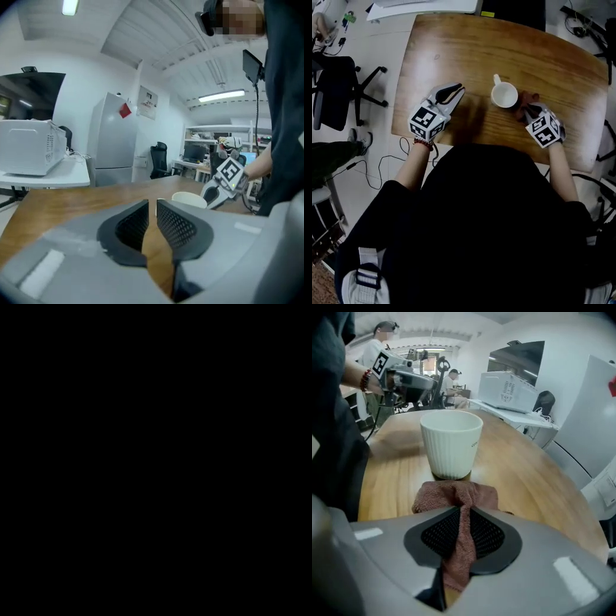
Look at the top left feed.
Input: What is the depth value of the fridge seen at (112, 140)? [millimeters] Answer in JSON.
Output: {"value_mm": 948}
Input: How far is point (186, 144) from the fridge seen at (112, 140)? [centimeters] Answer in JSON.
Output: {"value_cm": 233.5}
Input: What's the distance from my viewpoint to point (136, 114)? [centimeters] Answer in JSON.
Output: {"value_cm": 111.6}
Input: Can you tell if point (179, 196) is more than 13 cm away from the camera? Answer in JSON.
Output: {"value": true}
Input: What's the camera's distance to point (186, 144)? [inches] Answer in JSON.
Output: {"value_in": 107.5}
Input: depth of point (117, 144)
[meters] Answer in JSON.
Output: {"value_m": 0.989}
